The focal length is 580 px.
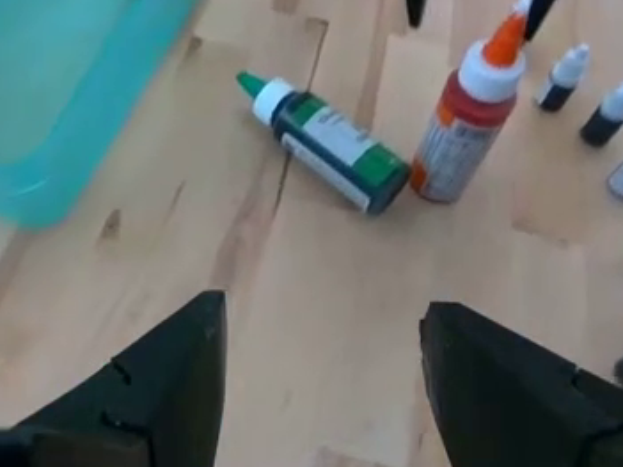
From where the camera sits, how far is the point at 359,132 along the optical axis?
315 millimetres

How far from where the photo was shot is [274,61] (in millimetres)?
380

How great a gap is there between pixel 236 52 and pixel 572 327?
0.26m

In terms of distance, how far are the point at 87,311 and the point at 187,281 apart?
0.05 m

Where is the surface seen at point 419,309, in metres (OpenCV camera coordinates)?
(0.055, 0.039, 0.301)

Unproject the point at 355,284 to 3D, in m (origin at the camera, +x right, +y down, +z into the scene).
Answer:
(0.022, 0.027, 0.303)

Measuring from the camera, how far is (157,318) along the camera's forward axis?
281 millimetres

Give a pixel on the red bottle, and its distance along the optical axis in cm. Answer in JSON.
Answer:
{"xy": [467, 126], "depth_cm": 28.0}

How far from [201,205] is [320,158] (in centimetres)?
7.1

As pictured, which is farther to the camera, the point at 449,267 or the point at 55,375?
the point at 449,267

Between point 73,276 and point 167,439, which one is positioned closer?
point 167,439

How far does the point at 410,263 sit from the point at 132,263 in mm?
148

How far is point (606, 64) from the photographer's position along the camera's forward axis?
417 millimetres

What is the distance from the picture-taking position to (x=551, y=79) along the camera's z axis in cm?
37.0

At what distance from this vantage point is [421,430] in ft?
0.89

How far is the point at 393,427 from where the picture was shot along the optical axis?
269mm

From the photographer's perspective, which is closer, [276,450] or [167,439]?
[167,439]

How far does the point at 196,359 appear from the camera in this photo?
78 millimetres
